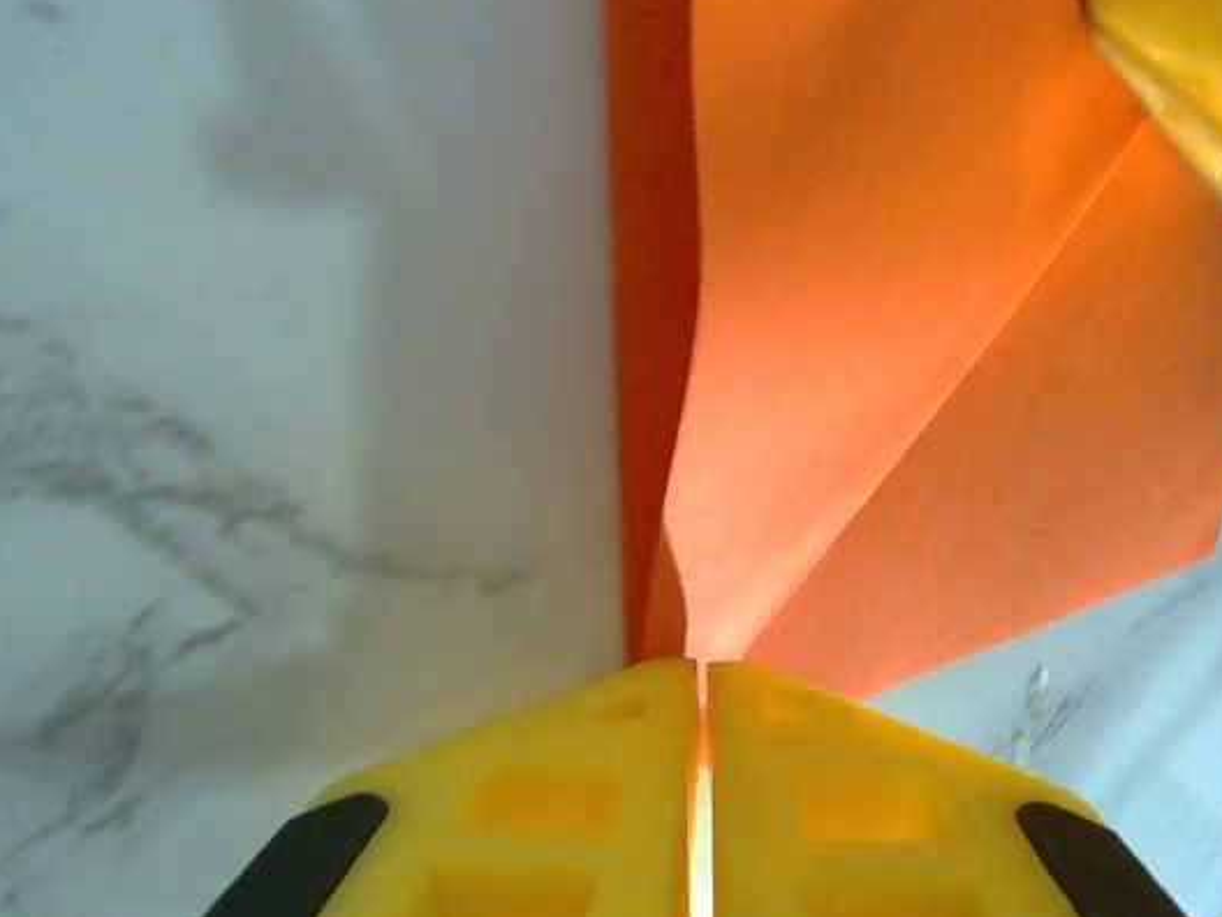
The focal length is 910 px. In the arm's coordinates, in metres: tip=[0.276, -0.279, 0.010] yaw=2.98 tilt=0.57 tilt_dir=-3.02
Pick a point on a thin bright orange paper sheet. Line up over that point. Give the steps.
Thin bright orange paper sheet: pixel (982, 320)
Where the gripper would land: (702, 708)
Error right in the picture ~ 0.033 m
Error up in the picture ~ 0.038 m
Picture right, in the arm's axes = (cos(yaw), sin(yaw)) = (cos(2.98), sin(2.98)) = (-0.987, 0.161)
Picture up, in the arm's axes = (-sin(yaw), cos(yaw)) = (-0.161, -0.987)
Move = error right * picture right + error up * picture up = 0.033 * (-0.987, 0.161) + 0.038 * (-0.161, -0.987) = (-0.039, -0.032) m
New position = tip + move = (0.276, -0.279) + (-0.039, -0.032) = (0.237, -0.311) m
Distance to move = sqrt((-0.039)**2 + (-0.032)**2) = 0.050 m
Lined up before moving (within 0.02 m)? 0.050 >= 0.02, so no
